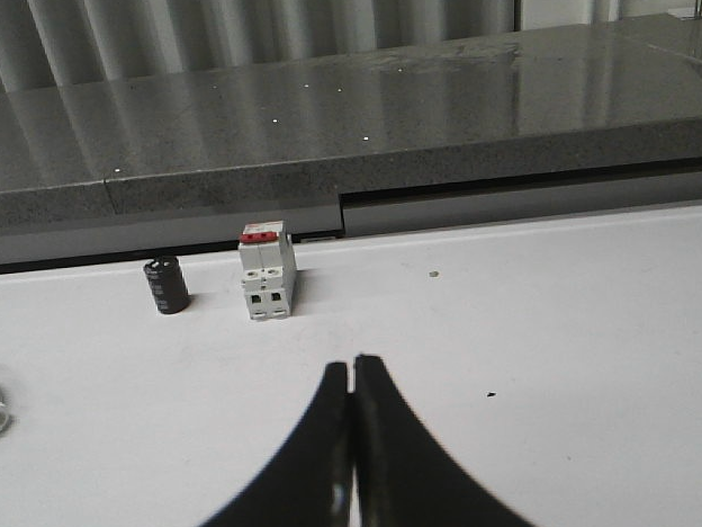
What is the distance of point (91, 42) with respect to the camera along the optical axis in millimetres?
1070

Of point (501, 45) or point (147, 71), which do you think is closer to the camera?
point (501, 45)

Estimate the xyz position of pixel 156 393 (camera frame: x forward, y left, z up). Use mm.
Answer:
(415, 144, -96)

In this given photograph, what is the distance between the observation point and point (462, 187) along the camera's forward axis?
1.913ft

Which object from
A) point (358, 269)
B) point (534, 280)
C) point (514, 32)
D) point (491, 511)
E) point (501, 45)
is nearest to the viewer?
point (491, 511)

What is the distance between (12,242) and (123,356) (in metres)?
0.24

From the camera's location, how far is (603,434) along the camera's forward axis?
336 millimetres

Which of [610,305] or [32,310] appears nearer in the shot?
[610,305]

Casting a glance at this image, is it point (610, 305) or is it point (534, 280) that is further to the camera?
point (534, 280)

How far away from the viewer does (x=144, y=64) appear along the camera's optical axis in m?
1.09

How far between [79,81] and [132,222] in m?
0.68

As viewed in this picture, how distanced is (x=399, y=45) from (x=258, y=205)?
0.64m

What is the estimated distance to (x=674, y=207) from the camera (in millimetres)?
569

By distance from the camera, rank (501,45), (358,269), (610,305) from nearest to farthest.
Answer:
(610,305)
(358,269)
(501,45)

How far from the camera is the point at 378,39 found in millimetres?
1039

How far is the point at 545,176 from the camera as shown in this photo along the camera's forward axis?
1.883 ft

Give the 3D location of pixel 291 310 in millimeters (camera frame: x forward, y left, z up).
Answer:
(489, 52, -41)

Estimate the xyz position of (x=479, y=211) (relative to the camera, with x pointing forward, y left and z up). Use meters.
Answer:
(0.583, -0.136, 0.055)

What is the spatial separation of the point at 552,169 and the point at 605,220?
84mm

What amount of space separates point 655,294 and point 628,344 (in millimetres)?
74

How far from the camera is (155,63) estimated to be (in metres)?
1.09

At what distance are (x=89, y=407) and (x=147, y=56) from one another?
0.87 meters

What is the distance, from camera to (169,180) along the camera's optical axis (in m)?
0.54
